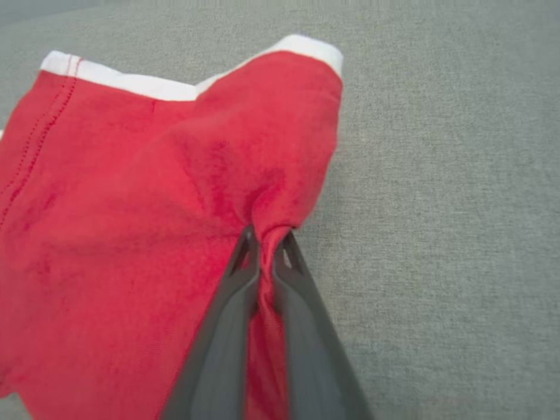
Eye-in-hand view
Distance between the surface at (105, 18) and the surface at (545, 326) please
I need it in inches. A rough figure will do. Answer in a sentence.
The straight-line distance between the surface at (105, 18) and the surface at (545, 326) is 16 inches.
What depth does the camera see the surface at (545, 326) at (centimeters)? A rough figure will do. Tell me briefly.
The surface at (545, 326) sits 13 centimeters from the camera.
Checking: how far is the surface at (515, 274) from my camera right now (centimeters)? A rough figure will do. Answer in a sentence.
The range from the camera to the surface at (515, 274) is 14 centimeters.
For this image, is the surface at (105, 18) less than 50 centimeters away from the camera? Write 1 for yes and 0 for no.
1
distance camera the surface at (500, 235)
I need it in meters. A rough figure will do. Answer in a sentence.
From the lens, the surface at (500, 235) is about 0.15 meters away.
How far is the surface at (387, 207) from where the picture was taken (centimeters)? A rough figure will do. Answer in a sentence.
The camera sees the surface at (387, 207) at a depth of 16 centimeters.
